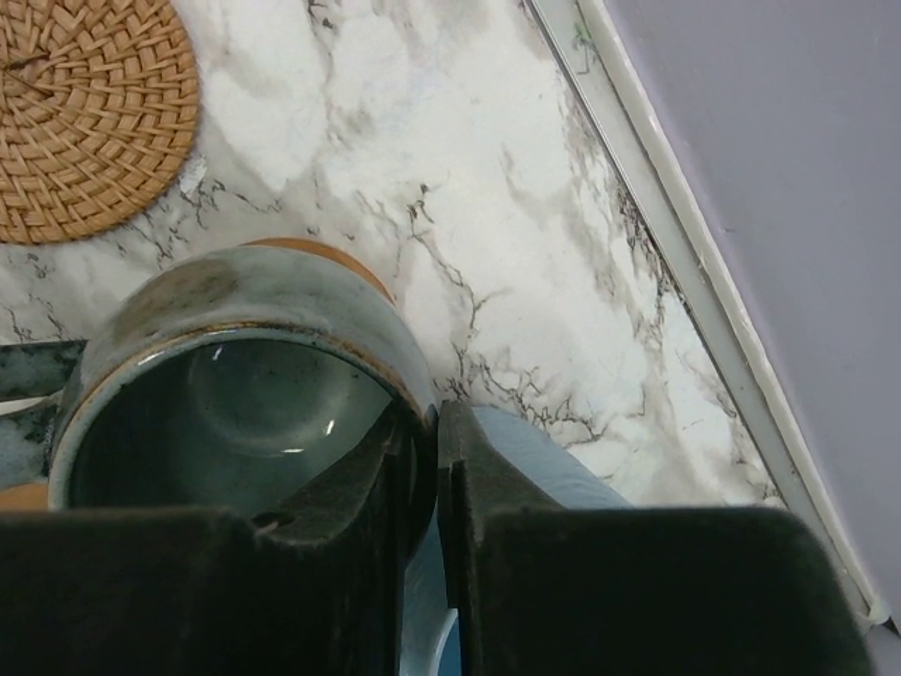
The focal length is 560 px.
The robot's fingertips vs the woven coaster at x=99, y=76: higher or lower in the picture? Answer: lower
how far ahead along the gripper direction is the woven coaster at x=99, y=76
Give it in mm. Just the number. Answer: 90
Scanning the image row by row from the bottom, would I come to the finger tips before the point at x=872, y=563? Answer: no
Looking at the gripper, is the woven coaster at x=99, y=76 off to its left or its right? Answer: left
